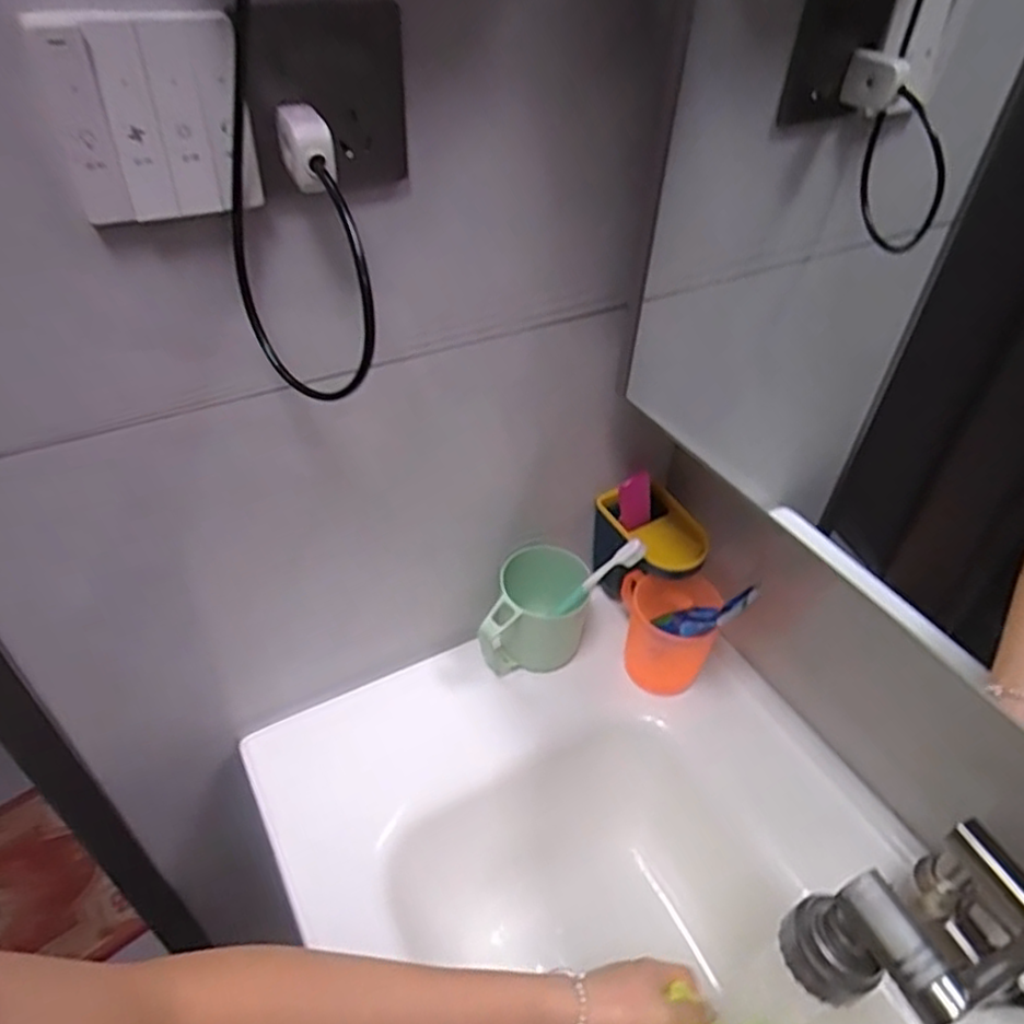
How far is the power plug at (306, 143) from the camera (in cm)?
36.4
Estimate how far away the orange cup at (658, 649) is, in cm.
71.0
